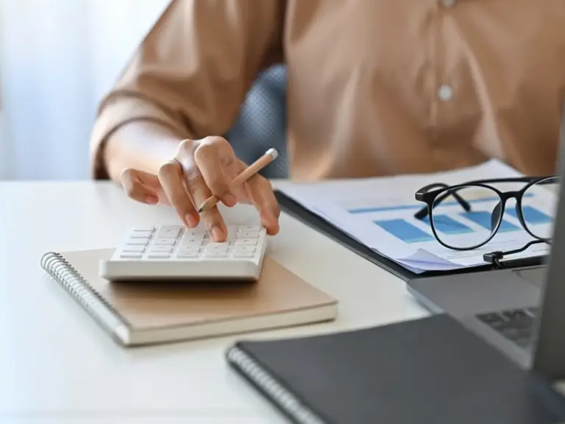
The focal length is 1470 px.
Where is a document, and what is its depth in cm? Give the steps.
Location: (413, 235)
Endpoints: (282, 190), (551, 224)
Apparent size = sqrt((551 - 282)^2 + (224 - 190)^2) = 271 px
Actual size: about 22.8 cm
Depth = focal length * actual size / apparent size = 1470 * 22.8 / 271 = 123.7 cm
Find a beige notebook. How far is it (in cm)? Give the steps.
Location: (186, 301)
Endpoints: (41, 265), (335, 312)
Apparent size = sqrt((335 - 41)^2 + (312 - 265)^2) = 298 px
Actual size: about 20.2 cm
Depth = focal length * actual size / apparent size = 1470 * 20.2 / 298 = 99.6 cm
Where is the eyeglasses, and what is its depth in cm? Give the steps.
Location: (484, 212)
Endpoints: (413, 215), (547, 215)
Apparent size = 547 - 413 = 134 px
Actual size: about 11.0 cm
Depth = focal length * actual size / apparent size = 1470 * 11.0 / 134 = 120.7 cm
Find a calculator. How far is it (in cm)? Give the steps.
Location: (187, 255)
Endpoints: (99, 263), (265, 250)
Apparent size = sqrt((265 - 99)^2 + (263 - 250)^2) = 167 px
Actual size: about 11.7 cm
Depth = focal length * actual size / apparent size = 1470 * 11.7 / 167 = 103.0 cm
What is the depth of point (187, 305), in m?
0.995
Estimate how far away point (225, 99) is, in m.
1.550
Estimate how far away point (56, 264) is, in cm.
106.7
